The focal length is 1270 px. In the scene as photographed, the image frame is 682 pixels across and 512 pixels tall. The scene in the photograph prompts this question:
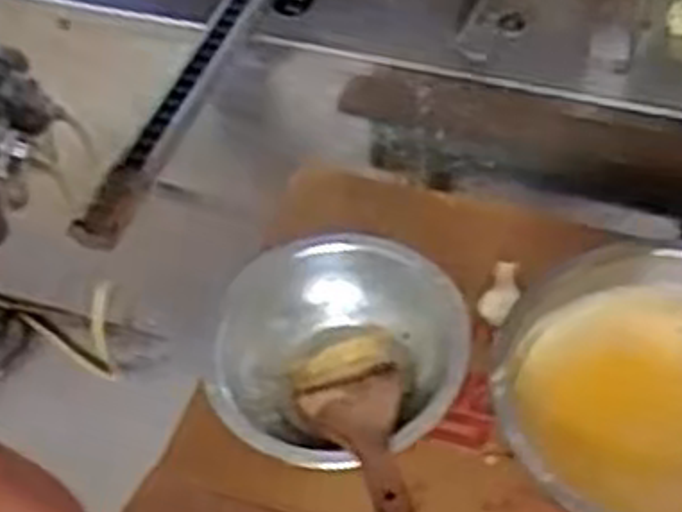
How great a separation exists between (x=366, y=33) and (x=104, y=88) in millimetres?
325

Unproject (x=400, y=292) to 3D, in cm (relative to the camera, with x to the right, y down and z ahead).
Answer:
(4.4, 2.8, 94.7)

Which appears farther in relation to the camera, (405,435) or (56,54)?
(56,54)

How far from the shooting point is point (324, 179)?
1.068m

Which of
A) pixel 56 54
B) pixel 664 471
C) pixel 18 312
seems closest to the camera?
pixel 664 471

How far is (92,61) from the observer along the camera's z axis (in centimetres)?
122.3

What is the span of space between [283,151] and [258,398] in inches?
12.50

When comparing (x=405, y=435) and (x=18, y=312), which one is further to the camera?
(x=18, y=312)

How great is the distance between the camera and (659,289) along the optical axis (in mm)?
901

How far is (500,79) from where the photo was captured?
991 mm

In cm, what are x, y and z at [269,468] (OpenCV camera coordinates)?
(-4.9, 14.7, 86.9)

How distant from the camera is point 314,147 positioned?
1.169 meters

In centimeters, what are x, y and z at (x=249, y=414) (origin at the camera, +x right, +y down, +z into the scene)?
(-6.6, 11.5, 91.7)

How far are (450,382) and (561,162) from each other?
0.895 ft

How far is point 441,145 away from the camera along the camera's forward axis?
43.51 inches

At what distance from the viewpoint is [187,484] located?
2.955 ft

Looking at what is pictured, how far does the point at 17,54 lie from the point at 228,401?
0.546 meters

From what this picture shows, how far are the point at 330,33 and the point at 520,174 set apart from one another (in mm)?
211

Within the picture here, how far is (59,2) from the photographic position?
110.4 cm

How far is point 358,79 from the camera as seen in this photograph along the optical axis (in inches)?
40.86

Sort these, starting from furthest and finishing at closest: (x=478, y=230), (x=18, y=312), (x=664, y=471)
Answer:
(x=18, y=312)
(x=478, y=230)
(x=664, y=471)

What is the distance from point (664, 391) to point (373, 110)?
1.203 feet

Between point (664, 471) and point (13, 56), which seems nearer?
point (664, 471)
